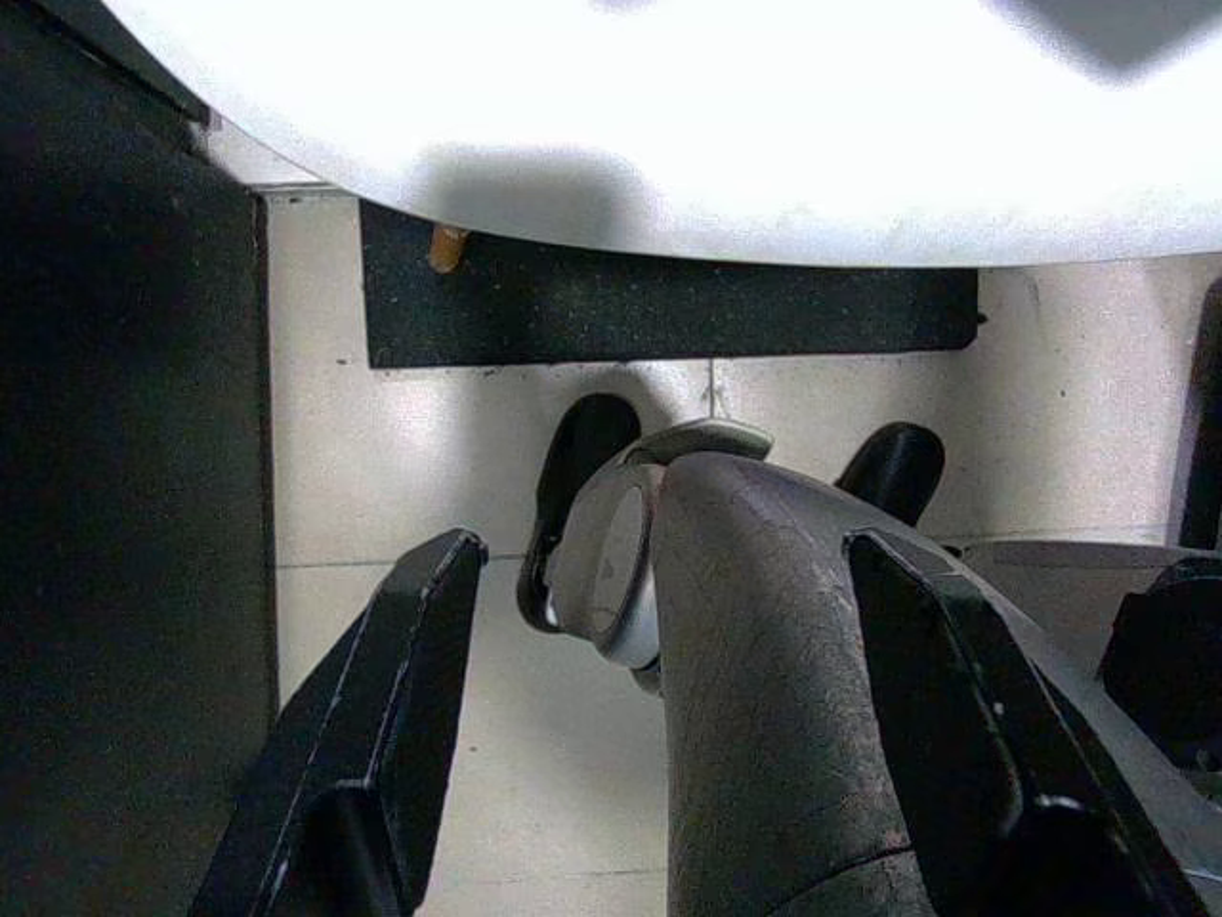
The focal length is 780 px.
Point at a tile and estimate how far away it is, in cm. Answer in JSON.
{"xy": [401, 457], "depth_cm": 62.2}
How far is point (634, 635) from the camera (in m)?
0.302
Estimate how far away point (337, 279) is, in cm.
59.8
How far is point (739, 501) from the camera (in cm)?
21.6
